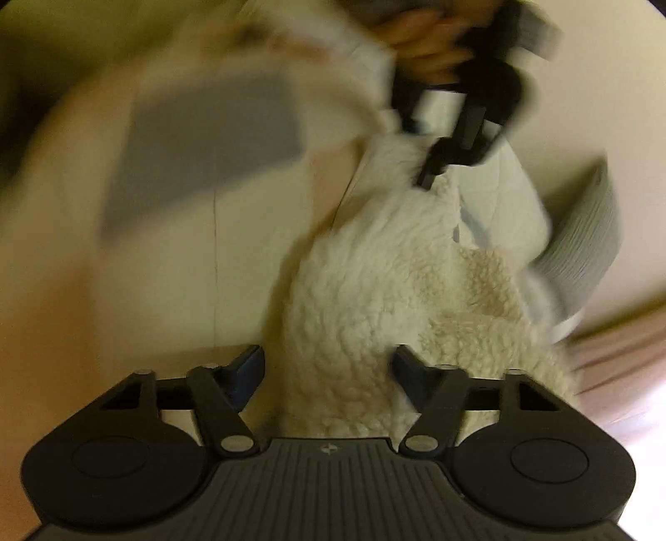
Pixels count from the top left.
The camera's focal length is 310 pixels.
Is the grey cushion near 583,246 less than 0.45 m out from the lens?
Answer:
No
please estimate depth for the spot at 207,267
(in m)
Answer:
0.143 m
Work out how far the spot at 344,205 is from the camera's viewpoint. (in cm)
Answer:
19.9 cm
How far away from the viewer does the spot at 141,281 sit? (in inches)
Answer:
4.8 in
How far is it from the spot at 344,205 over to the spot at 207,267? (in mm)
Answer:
99 mm
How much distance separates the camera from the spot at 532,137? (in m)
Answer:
0.605 m
